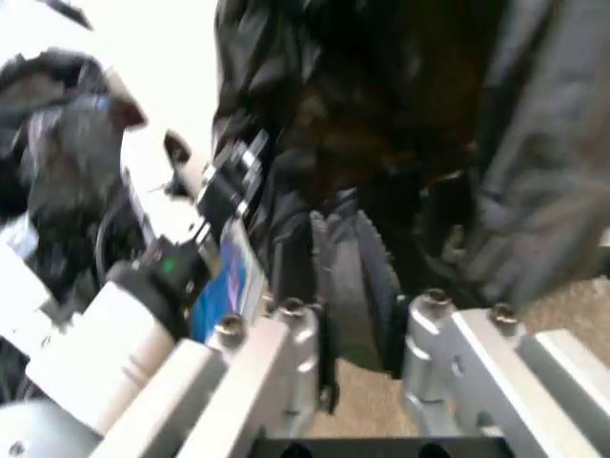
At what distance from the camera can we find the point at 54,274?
0.509m

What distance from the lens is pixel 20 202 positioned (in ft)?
1.706

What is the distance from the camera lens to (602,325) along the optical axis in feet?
1.508

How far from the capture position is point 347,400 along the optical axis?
57.1 centimetres

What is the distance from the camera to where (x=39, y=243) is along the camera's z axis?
49.1 centimetres

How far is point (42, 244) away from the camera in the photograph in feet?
1.626

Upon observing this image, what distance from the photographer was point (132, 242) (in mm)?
597

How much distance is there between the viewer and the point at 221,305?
63.1 cm

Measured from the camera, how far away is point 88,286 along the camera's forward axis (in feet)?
1.745
